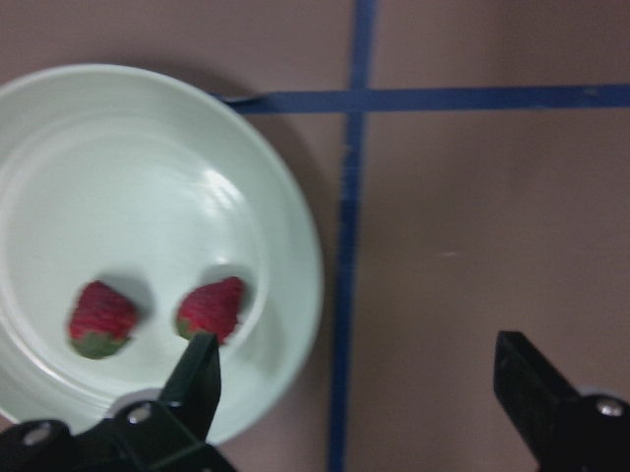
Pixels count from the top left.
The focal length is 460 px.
the strawberry at pixel (103, 319) - width: 2.8 cm
